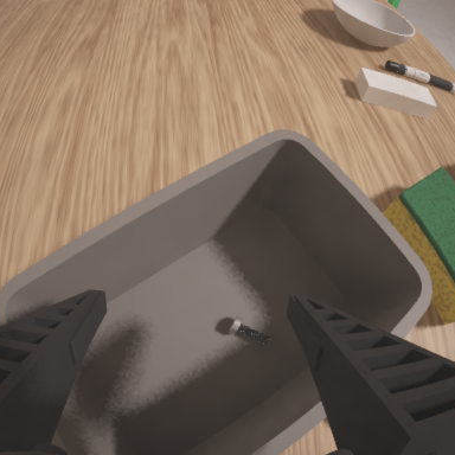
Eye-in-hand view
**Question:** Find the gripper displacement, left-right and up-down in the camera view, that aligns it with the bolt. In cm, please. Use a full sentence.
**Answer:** Before approaching the bolt, the arm must first move 3.1cm right and 4.9cm down.

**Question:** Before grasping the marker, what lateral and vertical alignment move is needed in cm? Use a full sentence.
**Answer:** Aligning the claw with the marker in the gripper's frame takes 30.6cm right and 17.5cm up.

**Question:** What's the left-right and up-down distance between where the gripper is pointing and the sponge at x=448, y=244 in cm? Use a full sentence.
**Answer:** To line the gripper up with the sponge at x=448, y=244, it should move 17.7cm right and 0.1cm up.

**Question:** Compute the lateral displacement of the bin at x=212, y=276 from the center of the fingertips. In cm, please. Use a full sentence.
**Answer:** The lateral shift required before the jaws line up with the bin is 0.9cm right.

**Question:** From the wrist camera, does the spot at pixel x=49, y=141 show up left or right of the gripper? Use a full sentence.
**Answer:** Relative to the end effector, the spot at pixel x=49, y=141 falls on the left.

